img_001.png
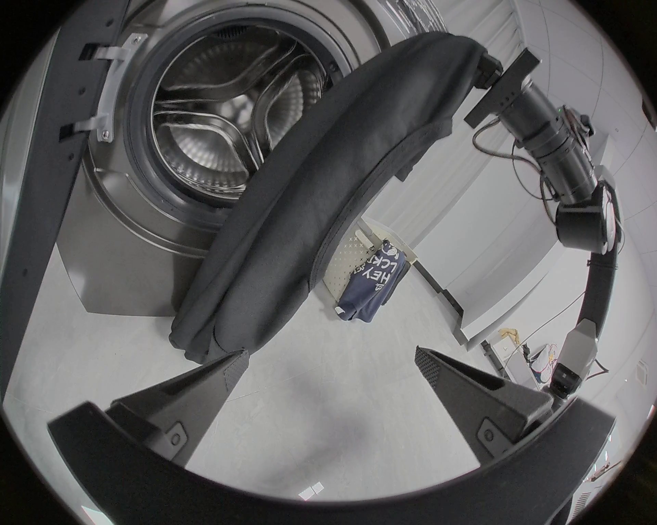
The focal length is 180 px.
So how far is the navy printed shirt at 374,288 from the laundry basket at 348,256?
around 7.0 in

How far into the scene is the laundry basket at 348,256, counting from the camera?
around 29.0 in

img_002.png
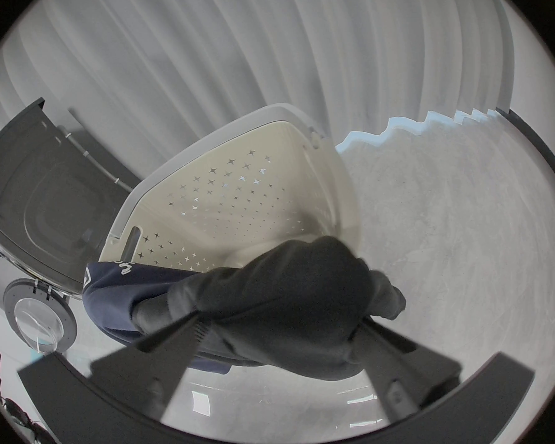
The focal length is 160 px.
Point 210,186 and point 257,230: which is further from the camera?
point 257,230

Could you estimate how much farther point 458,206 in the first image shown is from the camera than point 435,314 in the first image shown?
around 15.9 in

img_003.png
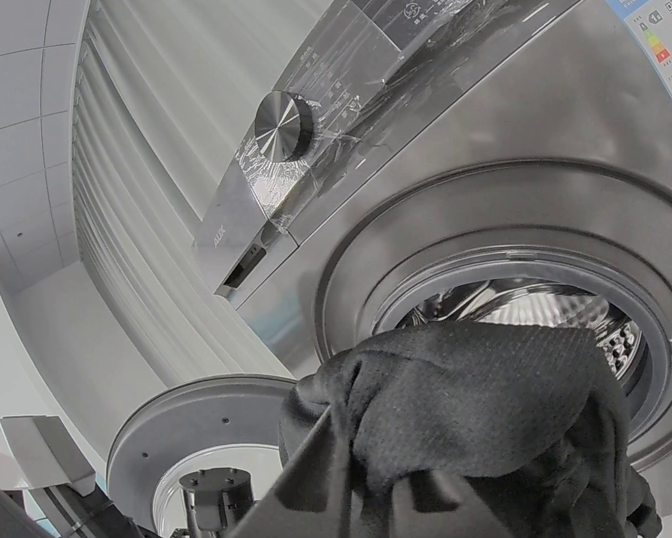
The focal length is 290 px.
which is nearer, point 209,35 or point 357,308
point 357,308

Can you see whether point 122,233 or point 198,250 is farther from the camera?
point 122,233

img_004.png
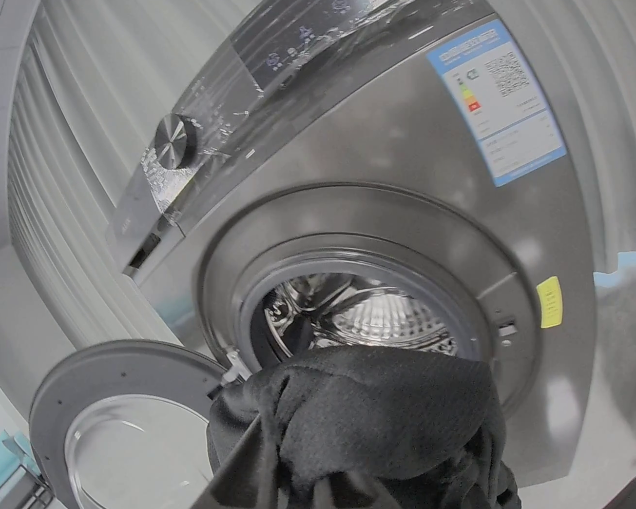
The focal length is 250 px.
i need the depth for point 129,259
around 13.5 in

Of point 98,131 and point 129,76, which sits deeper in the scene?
point 98,131

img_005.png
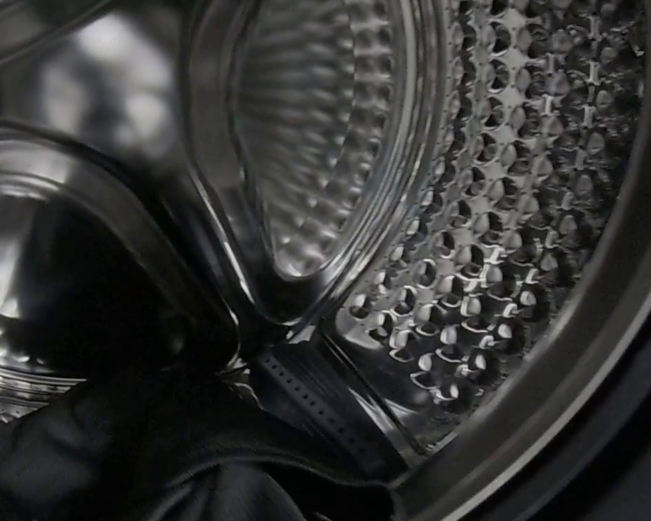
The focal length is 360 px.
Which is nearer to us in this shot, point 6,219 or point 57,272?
point 6,219

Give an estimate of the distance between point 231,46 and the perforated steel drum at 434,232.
around 8.2 in

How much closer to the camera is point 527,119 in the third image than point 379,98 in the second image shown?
12.7 in

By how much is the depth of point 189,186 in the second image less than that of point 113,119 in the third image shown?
42.5 in

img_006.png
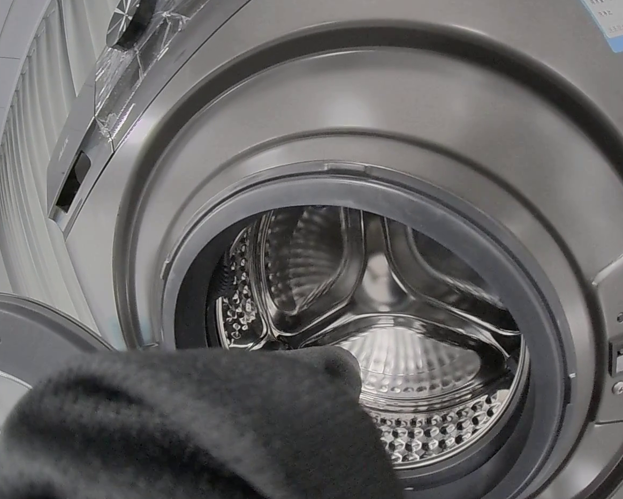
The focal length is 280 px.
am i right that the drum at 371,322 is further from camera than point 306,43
yes

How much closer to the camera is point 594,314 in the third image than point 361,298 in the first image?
9.3 in

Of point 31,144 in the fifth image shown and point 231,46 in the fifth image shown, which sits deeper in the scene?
point 231,46 in the fifth image shown

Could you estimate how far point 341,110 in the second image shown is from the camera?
around 20.1 in

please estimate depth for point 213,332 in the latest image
around 11.5 in

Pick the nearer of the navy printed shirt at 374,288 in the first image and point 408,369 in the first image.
the navy printed shirt at 374,288 in the first image

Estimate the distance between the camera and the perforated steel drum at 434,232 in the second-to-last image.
around 12.5 in

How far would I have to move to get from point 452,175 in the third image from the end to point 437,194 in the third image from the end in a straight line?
around 0.7 in

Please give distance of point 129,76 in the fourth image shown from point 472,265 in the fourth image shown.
around 50.0 in

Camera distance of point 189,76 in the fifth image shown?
around 7.7 in

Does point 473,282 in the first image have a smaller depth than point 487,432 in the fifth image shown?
no

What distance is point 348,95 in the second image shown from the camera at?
around 18.3 in

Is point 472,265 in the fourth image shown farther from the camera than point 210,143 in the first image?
no

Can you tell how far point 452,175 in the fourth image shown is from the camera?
around 7.2 in

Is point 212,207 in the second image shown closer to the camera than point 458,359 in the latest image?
yes

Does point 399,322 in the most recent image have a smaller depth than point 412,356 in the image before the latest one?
no

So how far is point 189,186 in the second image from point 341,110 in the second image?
around 22.7 in

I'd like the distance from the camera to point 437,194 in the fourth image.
around 7.6 in

